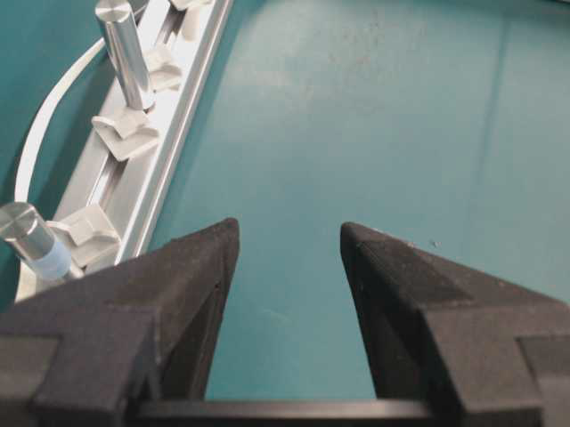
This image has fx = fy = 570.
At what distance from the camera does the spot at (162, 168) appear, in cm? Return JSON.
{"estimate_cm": 24.0}
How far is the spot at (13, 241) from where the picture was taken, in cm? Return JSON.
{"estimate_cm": 15.4}
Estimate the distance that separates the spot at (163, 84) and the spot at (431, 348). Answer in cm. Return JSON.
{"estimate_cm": 19.1}
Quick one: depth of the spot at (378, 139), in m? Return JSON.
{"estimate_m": 0.270}
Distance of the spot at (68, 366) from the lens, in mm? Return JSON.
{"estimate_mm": 67}
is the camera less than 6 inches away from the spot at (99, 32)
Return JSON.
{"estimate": false}
